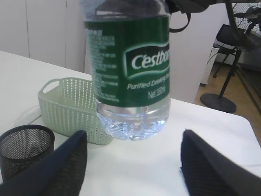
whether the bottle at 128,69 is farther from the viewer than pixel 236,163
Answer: No
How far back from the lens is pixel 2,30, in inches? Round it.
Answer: Approx. 40 inches
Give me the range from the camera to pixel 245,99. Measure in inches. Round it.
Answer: Approx. 109 inches
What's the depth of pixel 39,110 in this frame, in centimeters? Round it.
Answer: Approx. 57 centimeters
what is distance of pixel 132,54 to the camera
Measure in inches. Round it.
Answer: Approx. 5 inches
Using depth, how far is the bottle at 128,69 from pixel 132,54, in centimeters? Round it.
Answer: Approx. 1 centimeter
